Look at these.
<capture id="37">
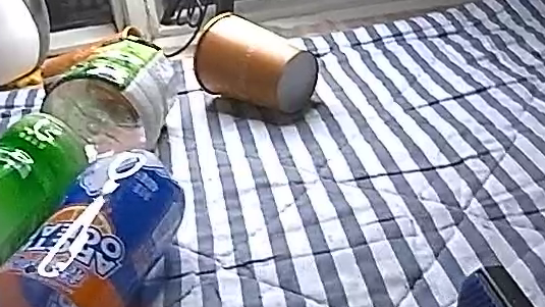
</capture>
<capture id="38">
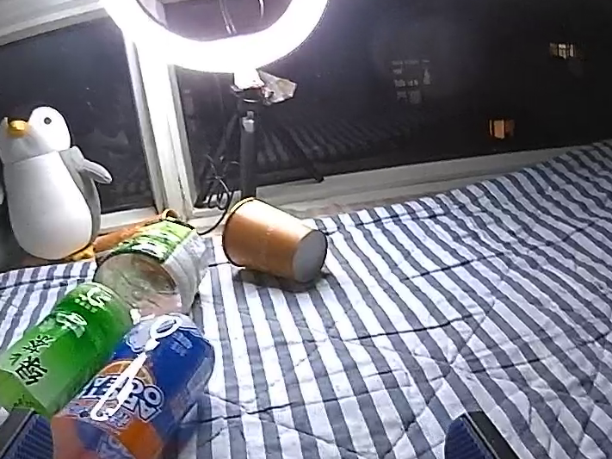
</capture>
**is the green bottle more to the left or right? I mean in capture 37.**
left

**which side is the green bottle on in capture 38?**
left

